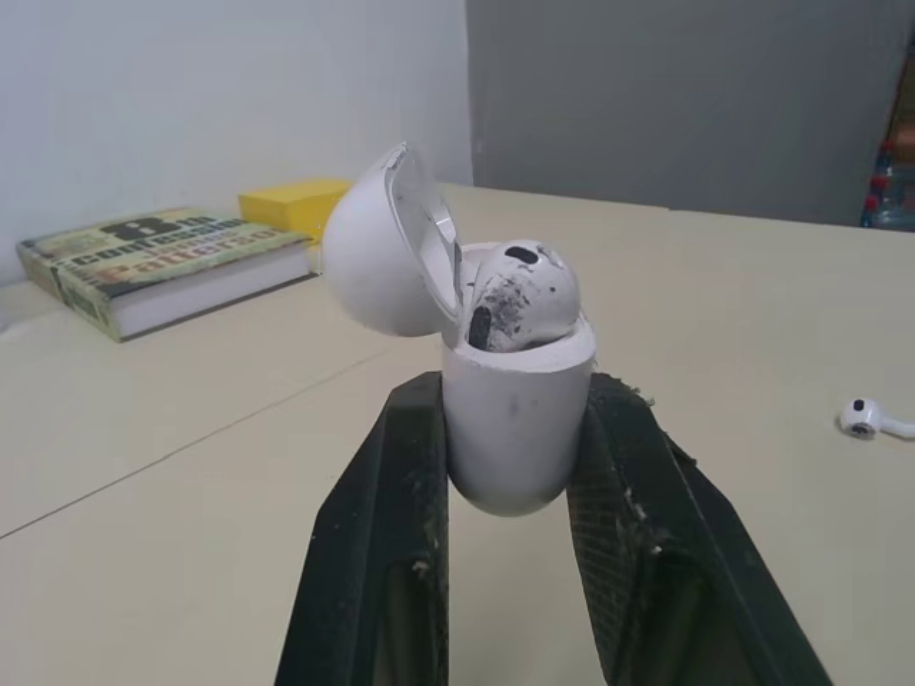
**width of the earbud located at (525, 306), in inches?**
Around 0.6 inches across.

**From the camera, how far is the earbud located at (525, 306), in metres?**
About 0.069 metres.

